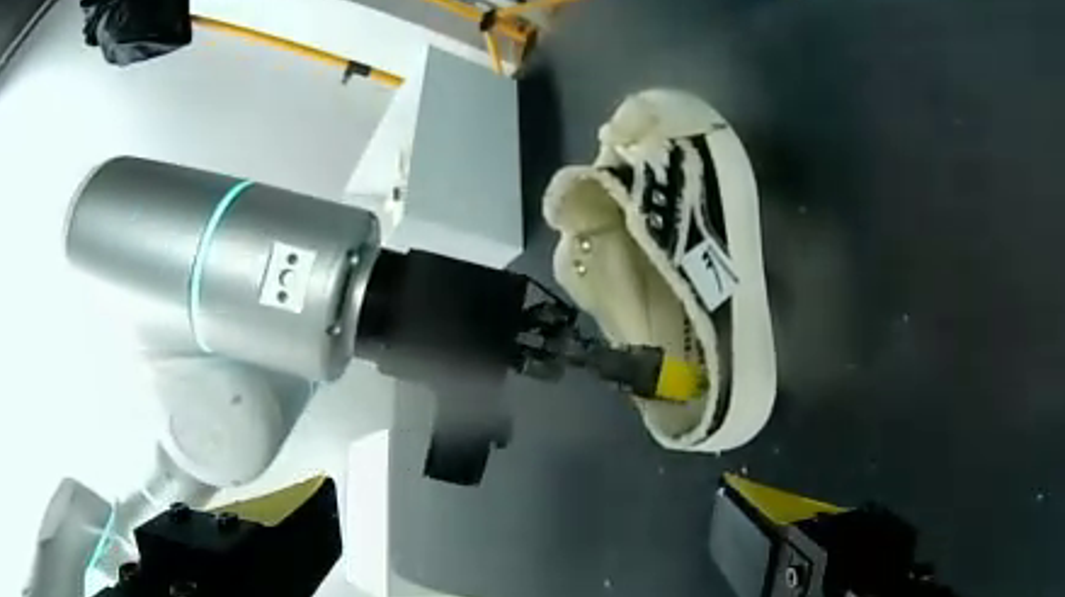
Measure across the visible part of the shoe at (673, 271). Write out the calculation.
Actual span ≈ 12.6 cm
Edges: (561, 284), (762, 262)
Span in pixels = √((762 - 561)² + (284 - 262)²) = 202 px
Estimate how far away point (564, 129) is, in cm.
54.0
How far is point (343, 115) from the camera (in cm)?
188.7
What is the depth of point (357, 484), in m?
1.417
